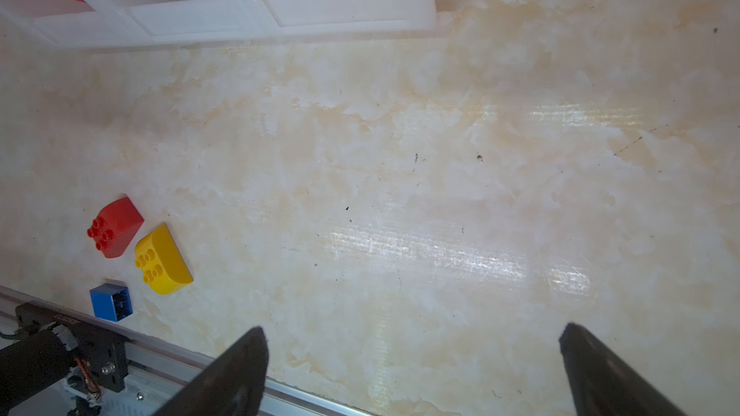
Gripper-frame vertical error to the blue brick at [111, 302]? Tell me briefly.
It's 188 mm down.
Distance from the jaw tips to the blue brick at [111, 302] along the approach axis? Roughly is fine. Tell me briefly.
Something like 183 mm.
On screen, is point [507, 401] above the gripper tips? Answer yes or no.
No.
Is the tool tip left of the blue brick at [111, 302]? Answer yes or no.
no
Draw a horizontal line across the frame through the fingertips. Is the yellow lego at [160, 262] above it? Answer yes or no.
Yes.
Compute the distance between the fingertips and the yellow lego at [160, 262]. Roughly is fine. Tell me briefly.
Looks like 324 mm.
